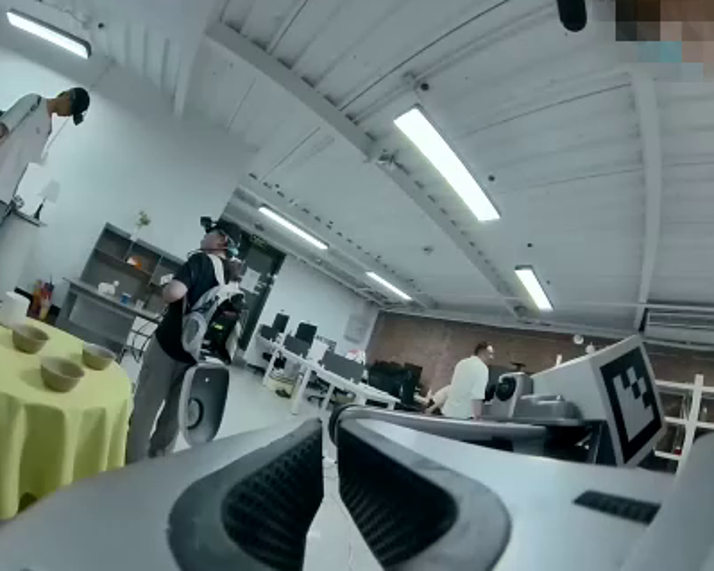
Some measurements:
What's the z-distance of the spot at (113, 86) from the camera?
[A] 0.88 meters
[B] 3.43 meters
[C] 0.45 meters
[D] 1.74 meters
Answer: [D]
Is the spot at (122, 333) at a shallower depth than the spot at (577, 294)?
[A] No
[B] Yes
Answer: [B]
How far away does the spot at (466, 115) sit from the point where this was shot?
[A] 1.10 meters
[B] 0.70 meters
[C] 1.72 meters
Answer: [C]
What's the camera's distance to the spot at (423, 240)?
[A] 3.69 meters
[B] 2.50 meters
Answer: [A]
